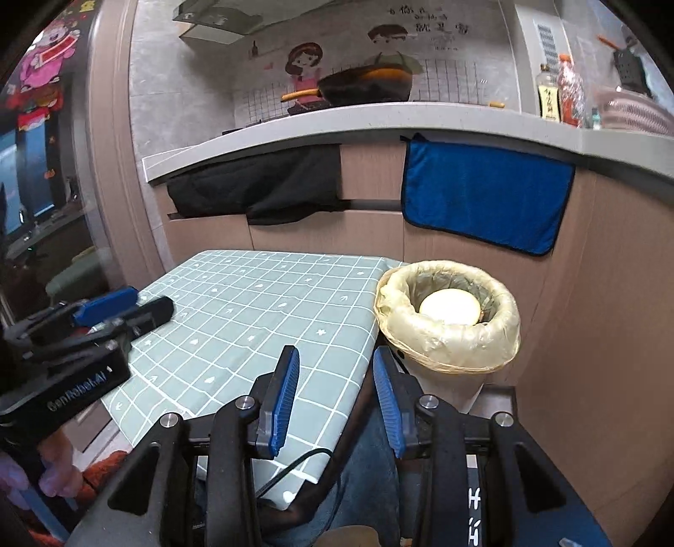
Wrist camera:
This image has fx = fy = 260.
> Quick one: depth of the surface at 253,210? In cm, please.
I'd say 66.5 cm.
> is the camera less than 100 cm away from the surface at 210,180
Yes.
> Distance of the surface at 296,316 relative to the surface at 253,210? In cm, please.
About 38.3 cm.
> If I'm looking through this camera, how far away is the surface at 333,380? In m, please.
The surface at 333,380 sits about 0.303 m away.
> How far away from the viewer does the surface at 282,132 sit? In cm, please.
51.3 cm from the camera.
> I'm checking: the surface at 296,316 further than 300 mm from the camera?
Yes.
